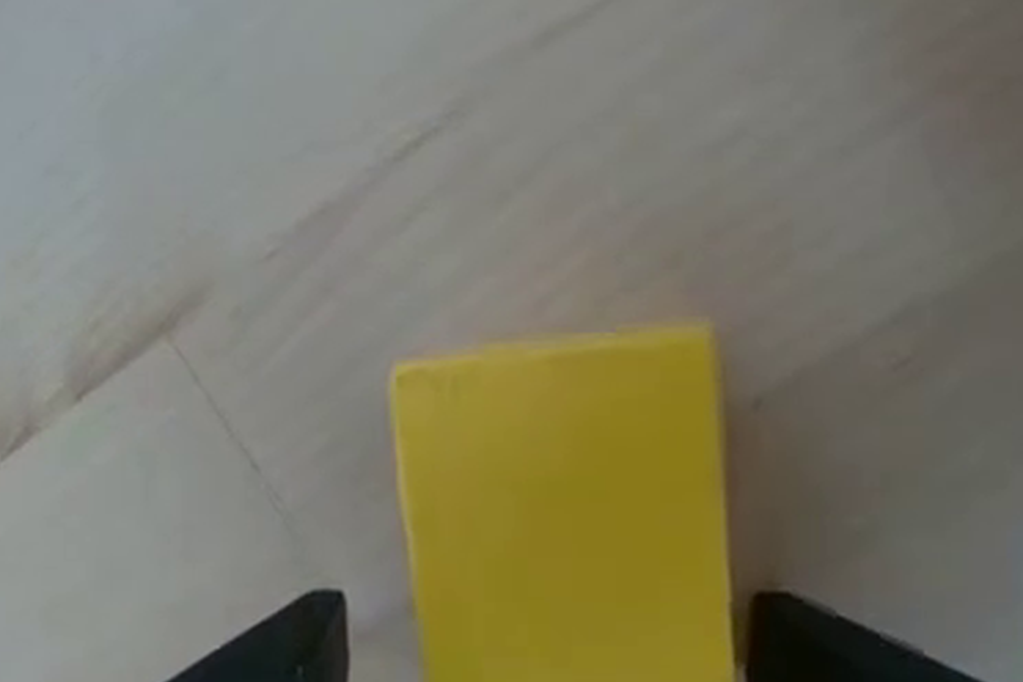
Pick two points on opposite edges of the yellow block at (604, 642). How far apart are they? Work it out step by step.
Physical size ≈ 3.0 cm
Endpoints: (424, 653), (728, 636)
Apparent size = √((728 − 424)² + (653 − 636)²) = 304 px
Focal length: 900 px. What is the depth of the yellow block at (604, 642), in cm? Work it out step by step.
Depth = focal length × physical size ÷ apparent size = 900 × 3.0 ÷ 304 = 8.9 cm
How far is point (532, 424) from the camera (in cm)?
8.6
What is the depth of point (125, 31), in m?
0.119
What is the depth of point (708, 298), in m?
0.109
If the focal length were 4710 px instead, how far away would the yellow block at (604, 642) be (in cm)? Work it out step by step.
Depth = focal length × physical size ÷ apparent size = 4710 × 3.0 ÷ 304 = 46.5 cm
